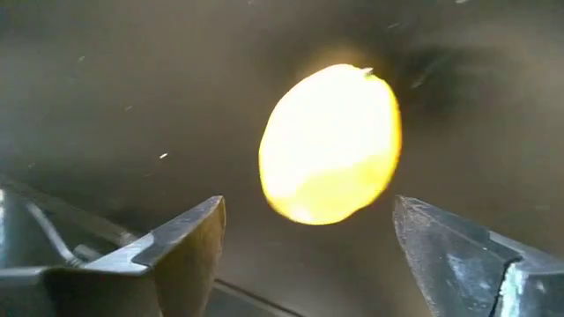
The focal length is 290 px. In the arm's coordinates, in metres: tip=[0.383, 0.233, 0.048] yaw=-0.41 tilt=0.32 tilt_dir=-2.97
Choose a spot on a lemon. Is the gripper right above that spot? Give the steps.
Lemon: at (330, 143)
Where the gripper would land: (320, 189)
Gap right in the image ≈ 0.001 m
Gap up in the image ≈ 0.019 m
Image right, in the arm's axes = (cos(yaw), sin(yaw)) = (cos(-0.41), sin(-0.41)) = (0.917, -0.399)
Image up, in the arm's axes = (-sin(yaw), cos(yaw)) = (0.399, 0.917)
Move = gap right · image right + gap up · image up = 0.001 · (0.917, -0.399) + 0.019 · (0.399, 0.917) = (0.008, 0.017) m
Target = tip + move = (0.383, 0.233) + (0.008, 0.017) = (0.391, 0.250) m
Length of the move = √(0.008² + 0.017²) = 0.019 m
Lined up (within 0.02 m)? 0.019 < 0.02, so yes
